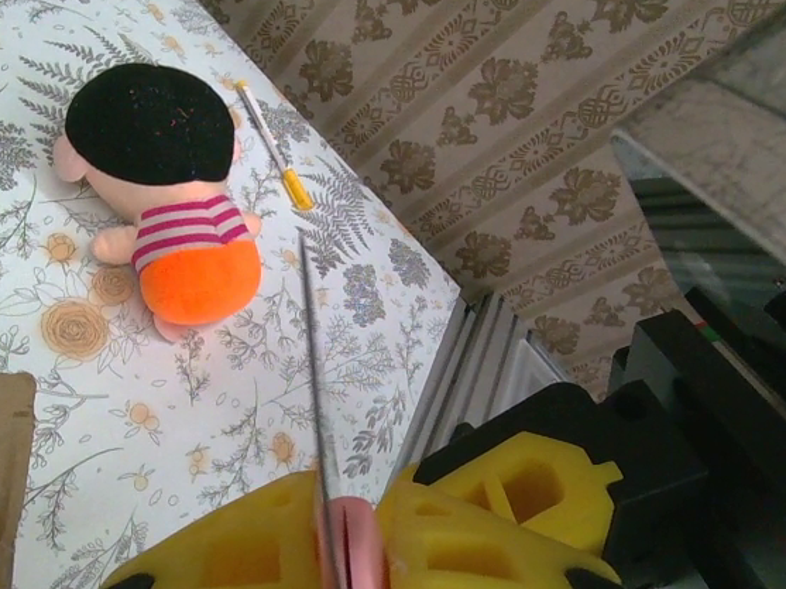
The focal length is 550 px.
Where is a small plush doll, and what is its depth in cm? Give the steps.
Position in the image: (150, 137)
Edges: (110, 70), (221, 317)
Span in pixels = √((221 − 110)² + (317 − 70)²) = 271 px
Physical span ≈ 16.9 cm
Depth = focal length × physical span ÷ span in pixels = 550 × 16.9 ÷ 271 = 34.3 cm
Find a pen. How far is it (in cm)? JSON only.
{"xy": [294, 187], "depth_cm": 51.4}
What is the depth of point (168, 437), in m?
0.351
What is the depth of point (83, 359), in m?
0.336
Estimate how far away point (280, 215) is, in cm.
49.9
